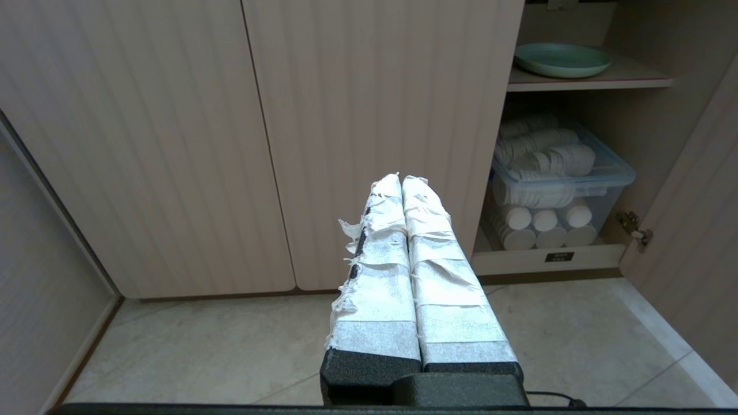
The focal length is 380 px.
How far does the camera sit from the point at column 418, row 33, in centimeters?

58.1 cm

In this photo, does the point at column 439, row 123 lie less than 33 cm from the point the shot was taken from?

no

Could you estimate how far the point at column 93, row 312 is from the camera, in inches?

34.9 in

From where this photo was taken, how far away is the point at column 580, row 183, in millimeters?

844 mm

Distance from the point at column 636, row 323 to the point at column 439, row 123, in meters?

0.713 m

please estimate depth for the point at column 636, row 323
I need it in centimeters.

90.1 cm

